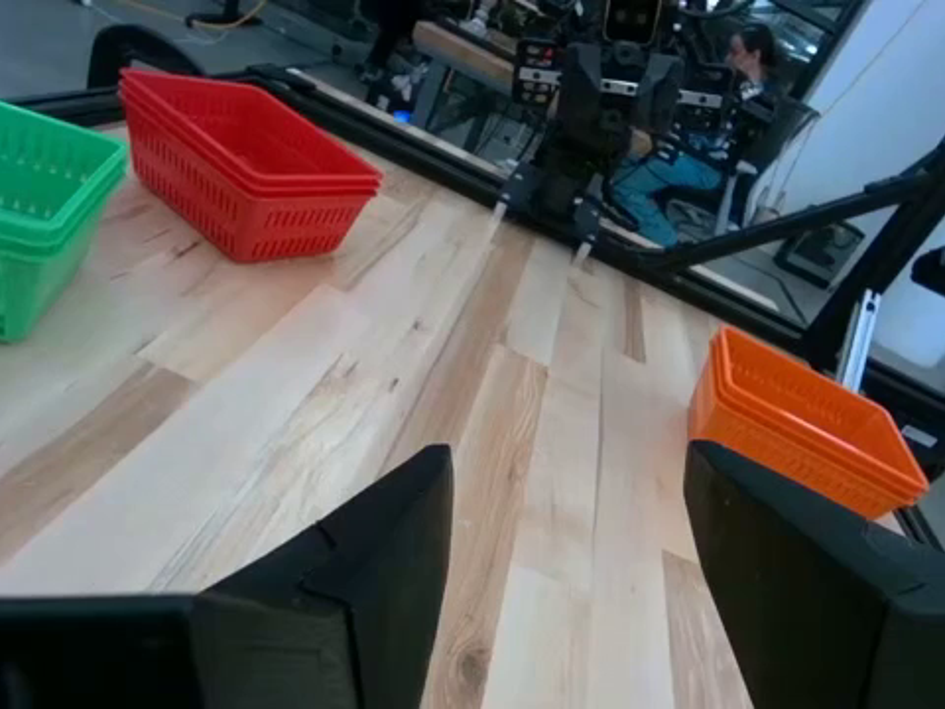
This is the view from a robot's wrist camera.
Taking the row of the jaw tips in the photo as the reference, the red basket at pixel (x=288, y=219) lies above it.
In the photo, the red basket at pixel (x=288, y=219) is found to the left of the gripper.
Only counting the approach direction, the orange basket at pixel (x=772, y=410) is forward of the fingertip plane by 29.9 cm.
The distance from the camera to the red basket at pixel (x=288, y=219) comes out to 42.4 cm.
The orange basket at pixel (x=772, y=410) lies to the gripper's right.
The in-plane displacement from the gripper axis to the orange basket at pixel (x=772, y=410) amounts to 16.7 cm to the right and 12.3 cm down.
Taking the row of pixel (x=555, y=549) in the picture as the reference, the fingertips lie above it.
